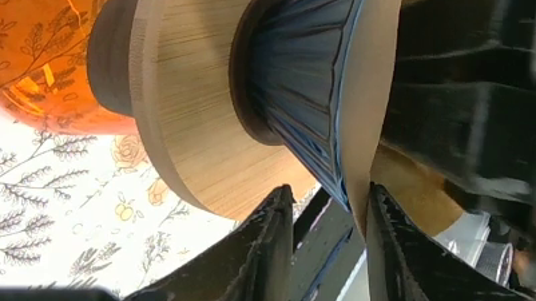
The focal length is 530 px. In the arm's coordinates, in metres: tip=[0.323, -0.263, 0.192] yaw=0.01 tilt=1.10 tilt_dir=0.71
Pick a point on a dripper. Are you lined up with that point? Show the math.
Dripper: pixel (306, 70)
Going straight down, the gripper lands at: (325, 194)
Gap right in the picture ~ 0.002 m
Gap up in the picture ~ 0.035 m
Picture right, in the arm's axes = (cos(yaw), sin(yaw)) = (cos(0.01), sin(0.01)) = (1.000, 0.010)
Picture up, in the arm's axes = (-sin(yaw), cos(yaw)) = (-0.010, 1.000)
Move = gap right * picture right + gap up * picture up = 0.002 * (1.000, 0.010) + 0.035 * (-0.010, 1.000) = (0.002, 0.035) m
Goal = tip + move = (0.323, -0.263) + (0.002, 0.035) = (0.325, -0.228) m
Length of the move = sqrt(0.002**2 + 0.035**2) = 0.035 m
Lined up (within 0.02 m)? 0.035 >= 0.02, so no
